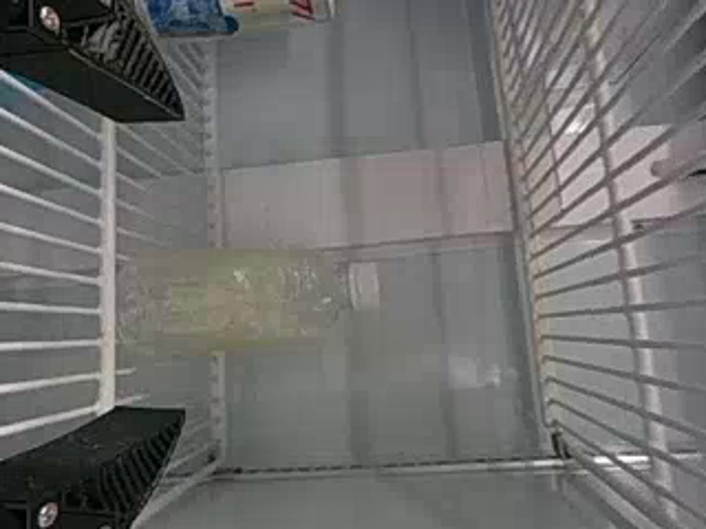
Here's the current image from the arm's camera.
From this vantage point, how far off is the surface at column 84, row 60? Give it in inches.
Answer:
About 4.9 in
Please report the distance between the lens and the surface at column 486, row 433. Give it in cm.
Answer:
About 41.7 cm
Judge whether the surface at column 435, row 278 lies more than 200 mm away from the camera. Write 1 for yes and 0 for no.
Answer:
1
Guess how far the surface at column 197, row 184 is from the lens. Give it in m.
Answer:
About 0.453 m
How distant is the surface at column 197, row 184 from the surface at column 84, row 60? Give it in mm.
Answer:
About 338 mm
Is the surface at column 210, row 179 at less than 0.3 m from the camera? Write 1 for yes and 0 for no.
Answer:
0
